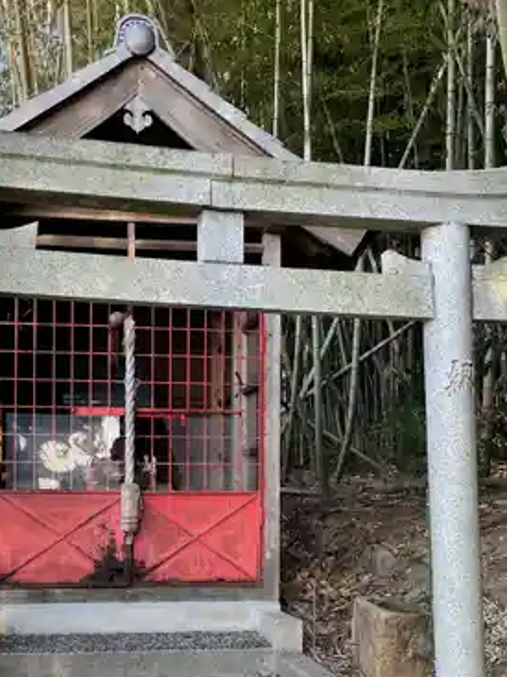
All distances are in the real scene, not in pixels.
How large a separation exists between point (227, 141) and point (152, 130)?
1.85ft

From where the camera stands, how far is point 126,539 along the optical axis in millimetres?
5535

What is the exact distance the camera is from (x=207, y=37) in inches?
342

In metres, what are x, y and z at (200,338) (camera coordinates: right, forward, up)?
(-0.40, 6.80, -0.01)

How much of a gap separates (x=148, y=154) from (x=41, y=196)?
1.40 ft

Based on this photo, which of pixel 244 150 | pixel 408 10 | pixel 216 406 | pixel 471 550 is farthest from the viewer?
pixel 408 10

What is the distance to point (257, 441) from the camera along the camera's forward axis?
5.81 meters

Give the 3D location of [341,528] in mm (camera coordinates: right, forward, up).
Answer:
(677, 6852, -1451)

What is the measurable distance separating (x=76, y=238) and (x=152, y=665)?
2895mm

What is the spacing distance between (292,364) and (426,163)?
7.40 ft

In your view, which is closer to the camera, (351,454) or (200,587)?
(200,587)

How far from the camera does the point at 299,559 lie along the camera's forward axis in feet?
21.9

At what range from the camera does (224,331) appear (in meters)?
6.34

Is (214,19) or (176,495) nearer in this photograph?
(176,495)

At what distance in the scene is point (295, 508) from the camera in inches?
301

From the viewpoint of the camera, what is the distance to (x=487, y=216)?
12.7ft

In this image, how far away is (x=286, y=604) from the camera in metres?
5.91

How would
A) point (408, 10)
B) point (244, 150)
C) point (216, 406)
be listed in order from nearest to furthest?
point (244, 150), point (216, 406), point (408, 10)

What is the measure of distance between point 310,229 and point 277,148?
0.62m

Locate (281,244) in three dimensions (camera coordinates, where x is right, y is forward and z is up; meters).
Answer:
(0.17, 5.94, 0.59)

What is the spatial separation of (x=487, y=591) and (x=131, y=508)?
2.14 meters

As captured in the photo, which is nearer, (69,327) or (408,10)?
(69,327)

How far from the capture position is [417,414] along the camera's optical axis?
341 inches
